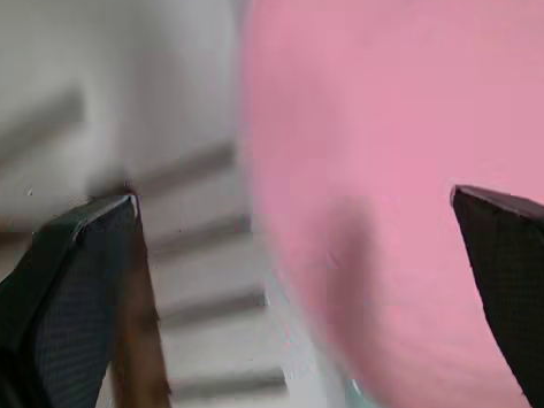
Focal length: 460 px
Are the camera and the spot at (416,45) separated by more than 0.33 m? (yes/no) No
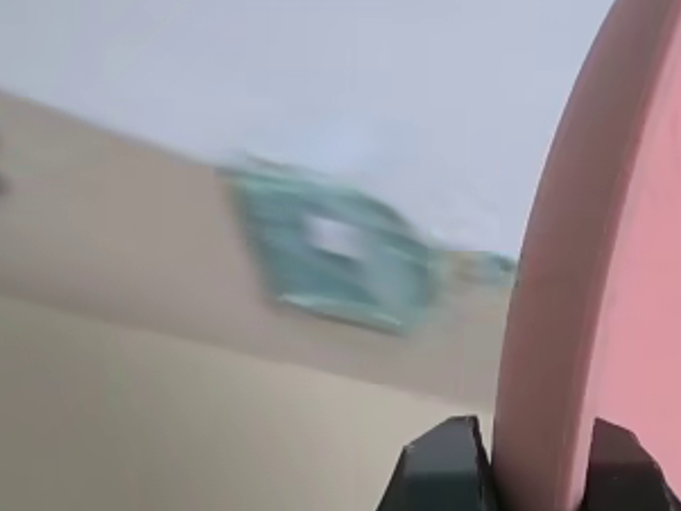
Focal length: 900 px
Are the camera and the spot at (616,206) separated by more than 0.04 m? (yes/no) Yes
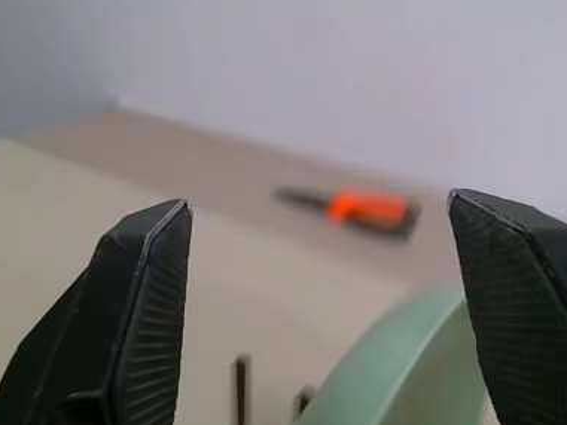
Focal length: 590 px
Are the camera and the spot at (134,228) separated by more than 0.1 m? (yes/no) No
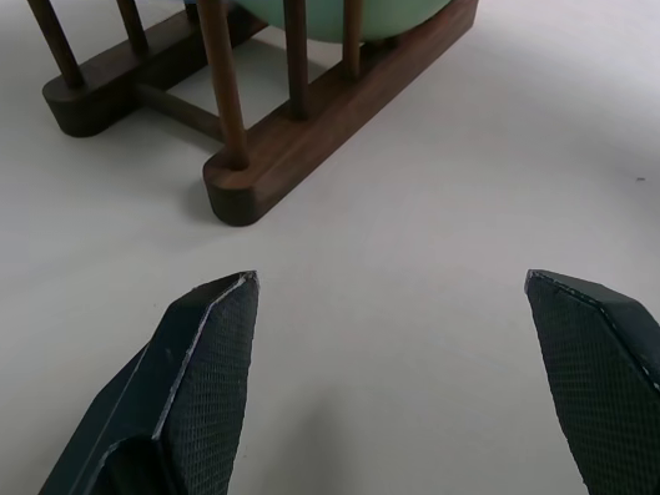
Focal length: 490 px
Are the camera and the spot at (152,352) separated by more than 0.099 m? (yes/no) No
